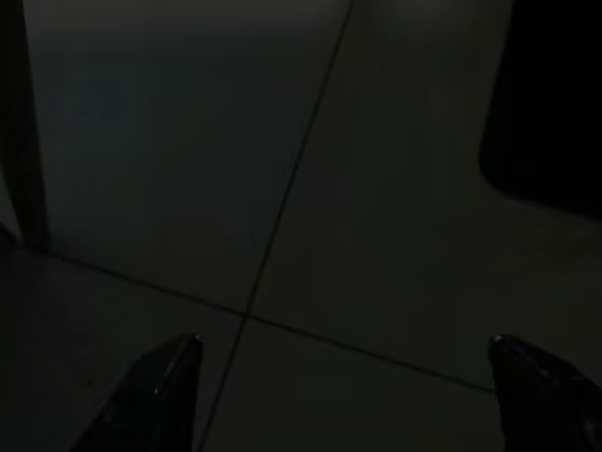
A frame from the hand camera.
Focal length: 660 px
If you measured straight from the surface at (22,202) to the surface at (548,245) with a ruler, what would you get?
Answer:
24.0 inches
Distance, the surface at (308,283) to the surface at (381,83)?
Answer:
11.3 inches
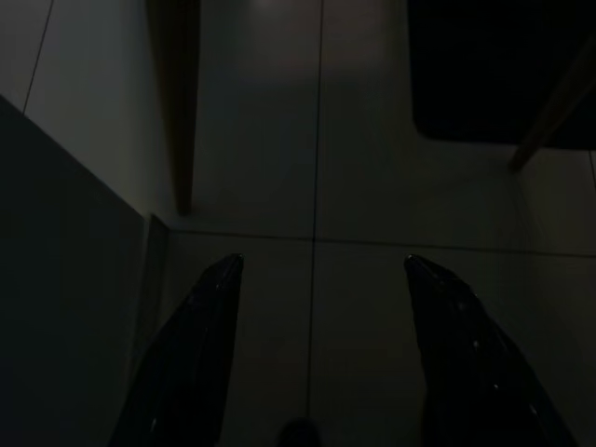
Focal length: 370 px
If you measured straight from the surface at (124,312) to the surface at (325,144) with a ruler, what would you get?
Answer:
20.7 inches
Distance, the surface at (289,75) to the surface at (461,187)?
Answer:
18.6 inches
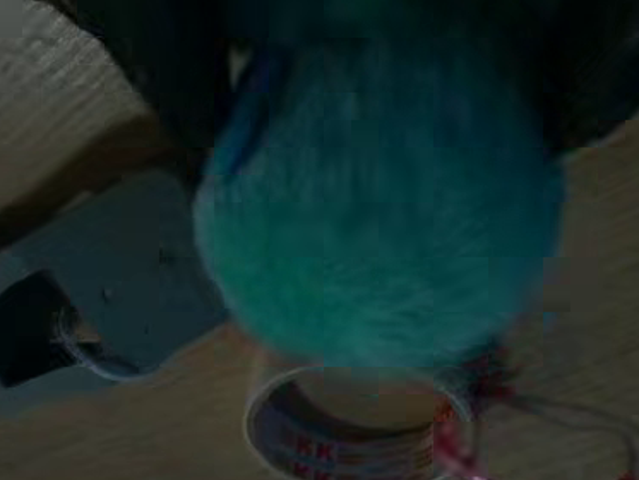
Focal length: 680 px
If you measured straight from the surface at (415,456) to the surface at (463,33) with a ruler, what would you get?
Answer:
8.3 inches
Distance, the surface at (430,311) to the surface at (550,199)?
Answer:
0.7 inches
